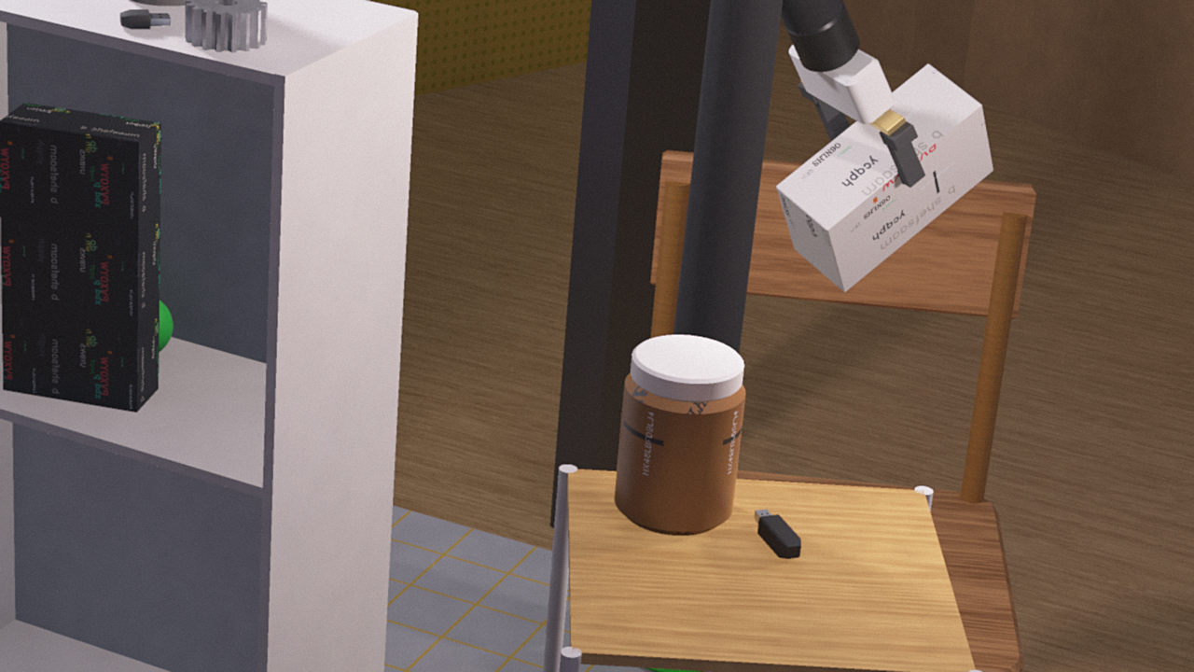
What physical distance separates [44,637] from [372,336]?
1.417 feet

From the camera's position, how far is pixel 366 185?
63.57 inches

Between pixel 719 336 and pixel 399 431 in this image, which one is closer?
pixel 719 336

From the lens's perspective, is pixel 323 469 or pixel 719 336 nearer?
pixel 323 469

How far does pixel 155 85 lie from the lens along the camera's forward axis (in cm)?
172.8

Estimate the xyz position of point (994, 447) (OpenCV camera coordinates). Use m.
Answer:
(0.652, 0.183, 4.268)

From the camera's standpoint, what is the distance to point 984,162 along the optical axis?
86.07 inches

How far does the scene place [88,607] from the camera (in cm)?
191.5

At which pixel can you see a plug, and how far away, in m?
[144,19], 1.546 m

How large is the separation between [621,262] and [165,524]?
6.273ft

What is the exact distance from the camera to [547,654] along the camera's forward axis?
5.453 feet

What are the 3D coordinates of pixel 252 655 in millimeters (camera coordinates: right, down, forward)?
(-246, 228, 1862)

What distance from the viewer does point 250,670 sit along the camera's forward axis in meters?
1.867

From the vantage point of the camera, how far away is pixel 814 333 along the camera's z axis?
4.640 metres

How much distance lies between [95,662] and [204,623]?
0.097 m

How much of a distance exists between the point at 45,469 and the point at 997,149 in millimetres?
3987

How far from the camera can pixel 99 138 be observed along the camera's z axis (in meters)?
1.613
